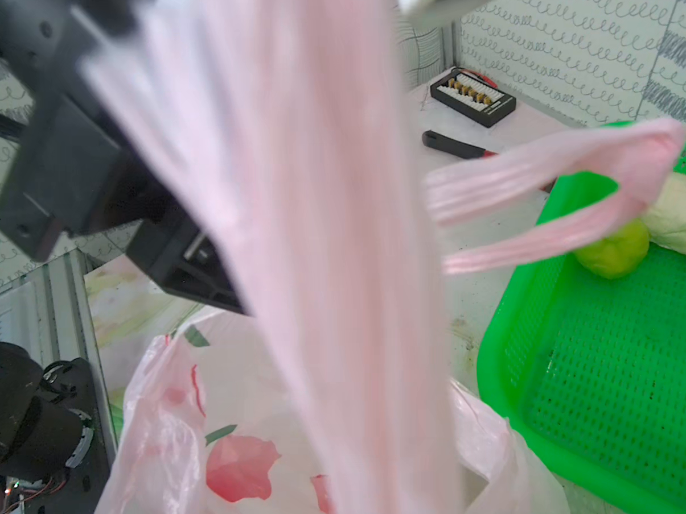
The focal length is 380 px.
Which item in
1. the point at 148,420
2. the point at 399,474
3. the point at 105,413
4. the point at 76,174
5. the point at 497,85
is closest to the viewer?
the point at 399,474

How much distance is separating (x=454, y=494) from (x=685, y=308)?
0.420 m

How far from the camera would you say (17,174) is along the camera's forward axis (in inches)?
4.12

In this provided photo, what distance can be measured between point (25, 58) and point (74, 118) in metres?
0.043

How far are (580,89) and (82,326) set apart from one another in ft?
2.505

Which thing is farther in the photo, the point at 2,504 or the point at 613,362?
the point at 2,504

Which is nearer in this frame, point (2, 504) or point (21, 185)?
point (21, 185)

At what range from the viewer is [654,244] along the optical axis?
382 mm

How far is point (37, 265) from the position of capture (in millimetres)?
656

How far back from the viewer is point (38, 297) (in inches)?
24.20

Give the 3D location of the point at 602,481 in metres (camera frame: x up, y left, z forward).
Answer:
(-0.131, -0.162, 0.206)

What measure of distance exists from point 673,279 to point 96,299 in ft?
2.354

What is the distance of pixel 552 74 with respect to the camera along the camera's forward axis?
1.892 feet

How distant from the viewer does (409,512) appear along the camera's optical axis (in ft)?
0.221

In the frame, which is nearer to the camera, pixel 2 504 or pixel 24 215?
pixel 24 215

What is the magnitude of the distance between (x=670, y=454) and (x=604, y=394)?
65mm

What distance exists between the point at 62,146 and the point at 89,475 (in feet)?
1.411

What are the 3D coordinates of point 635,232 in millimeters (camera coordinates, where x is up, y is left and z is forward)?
(24, -292, 336)

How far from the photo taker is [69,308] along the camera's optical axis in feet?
1.921

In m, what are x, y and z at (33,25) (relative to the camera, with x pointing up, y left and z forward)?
(0.054, 0.077, 0.117)

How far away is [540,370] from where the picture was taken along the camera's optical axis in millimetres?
344

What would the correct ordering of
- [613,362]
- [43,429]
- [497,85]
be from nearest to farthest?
[613,362], [43,429], [497,85]

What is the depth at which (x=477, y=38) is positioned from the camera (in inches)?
27.30
